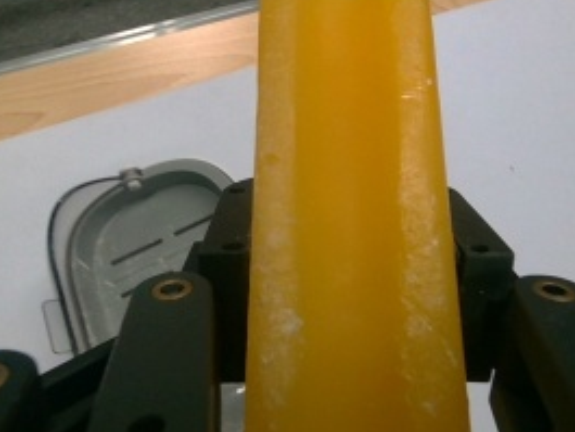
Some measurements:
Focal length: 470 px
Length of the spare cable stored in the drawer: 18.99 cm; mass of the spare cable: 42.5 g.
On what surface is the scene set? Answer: The scene is set on a white sheet lying on a light wooden surface.
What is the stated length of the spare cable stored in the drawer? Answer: The stated length of the spare cable is 18.99 cm.
how far is it the spot at pixel (77, 326) to the spot at pixel (192, 335)
Reply in plain English. Answer: It comes to 6.0 in.
Kindly provide the distance between the point near (131, 246) and the block near (350, 250). Reply in plain English. Answer: That's roughly 6.5 in.
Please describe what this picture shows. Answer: The picture shows a long yellow-orange object with whitish scuffs between the dark jaws of a gripper, with a shallow grey slotted tray lying behind it on a white surface.
Is the block near (350, 250) nearer to the point the photo was taken from than the point near (131, 246)? True or false? Answer: True
